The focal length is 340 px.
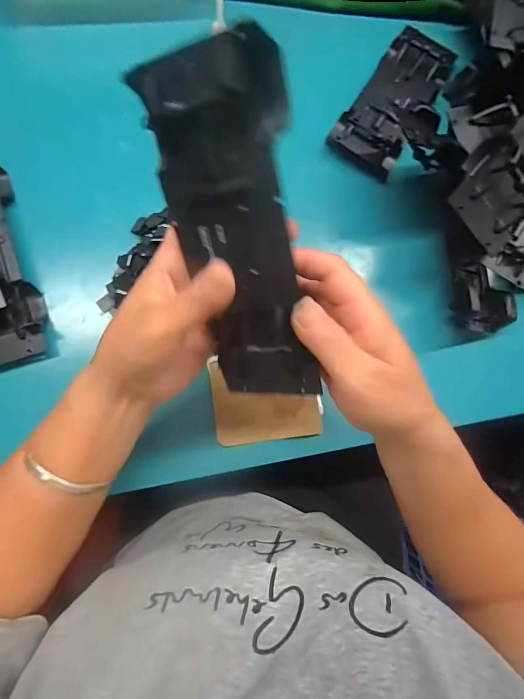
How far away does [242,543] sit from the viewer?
0.861 feet

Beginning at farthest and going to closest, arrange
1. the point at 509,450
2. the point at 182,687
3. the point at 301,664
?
1. the point at 509,450
2. the point at 301,664
3. the point at 182,687

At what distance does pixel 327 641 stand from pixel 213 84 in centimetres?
29.7

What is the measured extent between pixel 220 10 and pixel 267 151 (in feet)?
0.81

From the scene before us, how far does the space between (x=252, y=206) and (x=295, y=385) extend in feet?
0.39

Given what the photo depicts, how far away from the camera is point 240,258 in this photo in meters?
0.19

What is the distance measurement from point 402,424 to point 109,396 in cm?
17.4

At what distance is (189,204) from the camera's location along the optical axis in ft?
0.62

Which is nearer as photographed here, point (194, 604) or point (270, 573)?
point (194, 604)

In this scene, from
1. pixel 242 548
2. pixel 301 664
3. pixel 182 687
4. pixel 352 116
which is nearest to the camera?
pixel 182 687

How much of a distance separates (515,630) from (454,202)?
1.069ft

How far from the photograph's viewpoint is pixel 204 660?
18.1 centimetres

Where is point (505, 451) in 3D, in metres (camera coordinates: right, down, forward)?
(0.501, 0.210, 0.703)

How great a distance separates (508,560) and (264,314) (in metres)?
0.25

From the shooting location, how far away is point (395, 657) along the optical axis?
189 millimetres

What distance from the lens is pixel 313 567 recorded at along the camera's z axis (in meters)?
0.24

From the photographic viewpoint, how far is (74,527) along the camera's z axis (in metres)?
0.25

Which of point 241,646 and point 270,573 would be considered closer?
point 241,646

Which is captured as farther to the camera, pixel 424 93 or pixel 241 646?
pixel 424 93

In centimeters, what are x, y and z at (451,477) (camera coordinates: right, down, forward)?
(12.8, 8.7, 23.2)

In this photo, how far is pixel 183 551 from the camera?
25.4 centimetres

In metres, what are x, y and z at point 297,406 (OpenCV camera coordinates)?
(0.034, 0.053, 0.321)

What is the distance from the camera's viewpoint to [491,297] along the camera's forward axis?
343 millimetres
